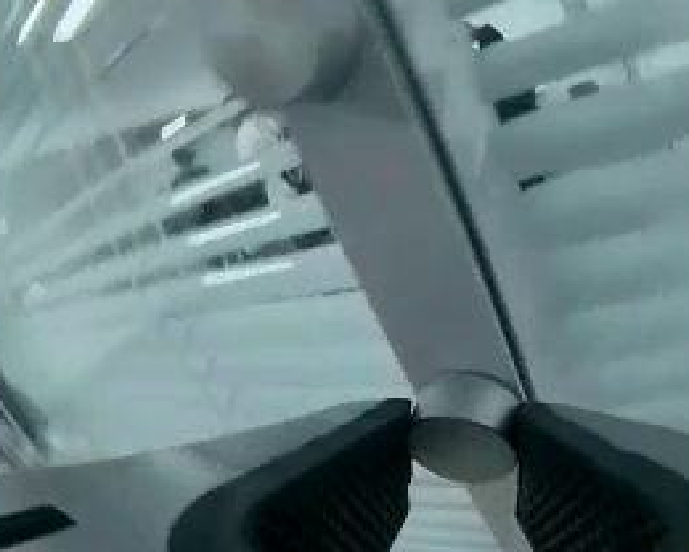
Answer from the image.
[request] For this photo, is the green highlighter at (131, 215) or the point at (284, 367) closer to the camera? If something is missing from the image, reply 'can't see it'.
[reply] can't see it
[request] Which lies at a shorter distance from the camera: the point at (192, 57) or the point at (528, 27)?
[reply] the point at (528, 27)
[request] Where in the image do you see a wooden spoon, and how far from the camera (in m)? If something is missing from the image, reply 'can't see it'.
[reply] can't see it
